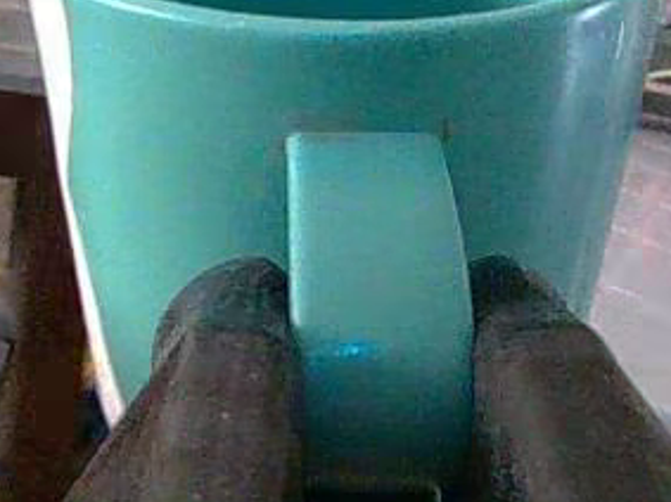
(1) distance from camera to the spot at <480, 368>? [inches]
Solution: 3.0 inches
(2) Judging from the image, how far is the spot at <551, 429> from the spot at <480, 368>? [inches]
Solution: 0.4 inches
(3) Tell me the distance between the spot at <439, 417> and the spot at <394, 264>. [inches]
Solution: 0.5 inches
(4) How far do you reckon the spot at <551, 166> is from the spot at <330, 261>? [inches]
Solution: 1.4 inches
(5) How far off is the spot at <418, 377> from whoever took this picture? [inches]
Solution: 3.0 inches
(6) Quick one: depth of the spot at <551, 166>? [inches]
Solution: 4.1 inches
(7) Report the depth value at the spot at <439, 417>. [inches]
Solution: 3.0 inches
